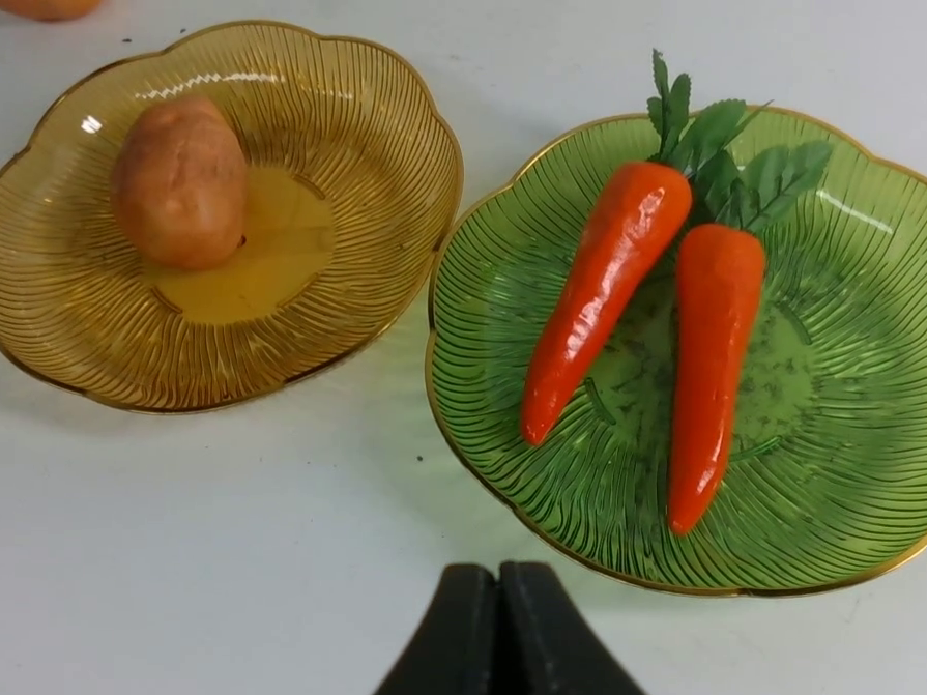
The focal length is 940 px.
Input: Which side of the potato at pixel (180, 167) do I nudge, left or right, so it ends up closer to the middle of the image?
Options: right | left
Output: left
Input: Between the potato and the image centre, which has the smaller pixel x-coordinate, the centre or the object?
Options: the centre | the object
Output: the object
